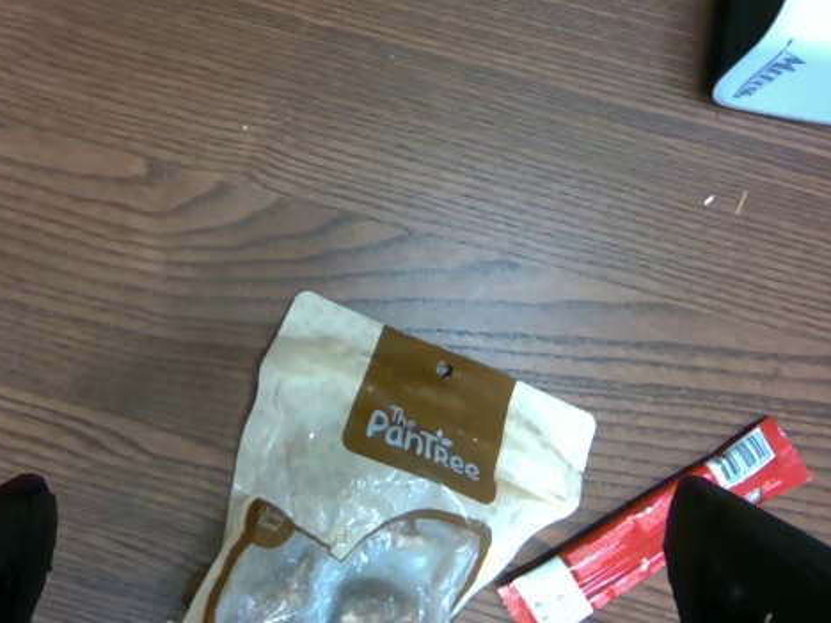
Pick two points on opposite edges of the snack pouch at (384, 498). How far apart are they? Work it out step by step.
Real span ≈ 13.4 cm
Endpoints: (238, 454), (523, 540)
Apparent span = √((523 − 238)² + (540 − 454)²) = 298 px
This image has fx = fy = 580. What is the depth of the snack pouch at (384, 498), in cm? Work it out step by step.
Depth = focal length × real span ÷ apparent span = 580 × 13.4 ÷ 298 = 26.1 cm
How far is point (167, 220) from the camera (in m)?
0.281
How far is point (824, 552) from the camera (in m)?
0.067
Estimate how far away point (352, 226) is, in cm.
28.4
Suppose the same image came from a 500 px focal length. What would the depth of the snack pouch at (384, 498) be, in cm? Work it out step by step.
Depth = focal length × real span ÷ apparent span = 500 × 13.4 ÷ 298 = 22.5 cm
